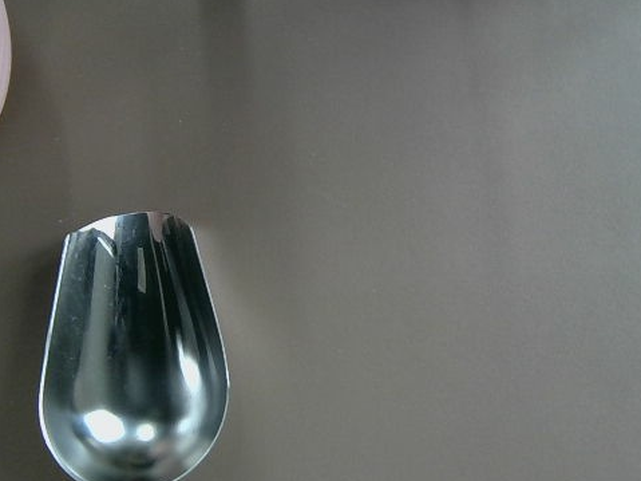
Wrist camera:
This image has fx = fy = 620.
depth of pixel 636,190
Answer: ~35.7 centimeters.
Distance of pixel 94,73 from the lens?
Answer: ~35.9 centimeters.
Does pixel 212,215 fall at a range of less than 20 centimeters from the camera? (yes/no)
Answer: No.
